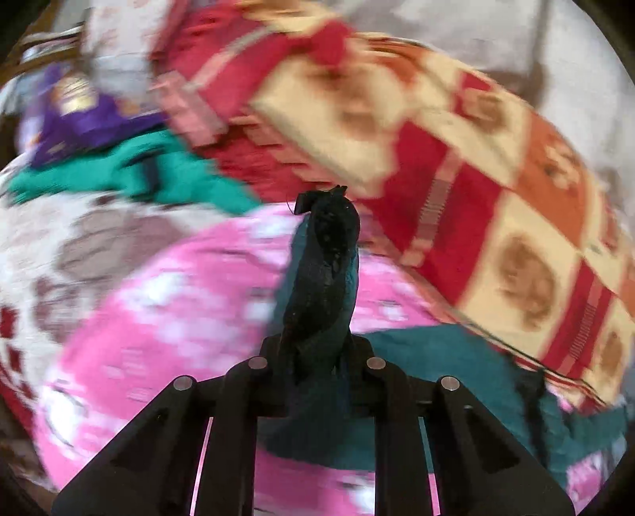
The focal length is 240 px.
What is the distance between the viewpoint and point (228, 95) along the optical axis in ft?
0.679

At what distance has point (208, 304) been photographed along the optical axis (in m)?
0.183

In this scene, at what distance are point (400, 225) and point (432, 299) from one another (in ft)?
0.454

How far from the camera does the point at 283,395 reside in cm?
6.9

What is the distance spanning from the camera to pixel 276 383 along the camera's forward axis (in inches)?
2.89

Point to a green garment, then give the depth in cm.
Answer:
(151,171), 18.8 cm

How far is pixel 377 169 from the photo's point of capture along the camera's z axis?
0.288m

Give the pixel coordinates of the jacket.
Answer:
(456,354)

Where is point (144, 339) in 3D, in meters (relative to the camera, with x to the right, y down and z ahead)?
(-0.121, 0.056, 0.137)

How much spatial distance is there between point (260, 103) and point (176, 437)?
0.907 ft

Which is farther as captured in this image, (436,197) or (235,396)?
(436,197)

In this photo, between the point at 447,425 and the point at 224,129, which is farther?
the point at 224,129

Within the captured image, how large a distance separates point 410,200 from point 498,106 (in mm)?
342

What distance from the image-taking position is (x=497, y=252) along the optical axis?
36.6cm

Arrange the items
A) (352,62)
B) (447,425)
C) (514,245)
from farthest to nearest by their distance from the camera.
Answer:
(514,245) → (352,62) → (447,425)

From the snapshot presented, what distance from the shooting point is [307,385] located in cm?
9.2

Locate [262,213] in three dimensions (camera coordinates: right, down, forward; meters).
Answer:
(-0.053, -0.047, 0.241)

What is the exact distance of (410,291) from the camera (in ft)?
1.263

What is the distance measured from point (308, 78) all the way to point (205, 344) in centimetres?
30.0
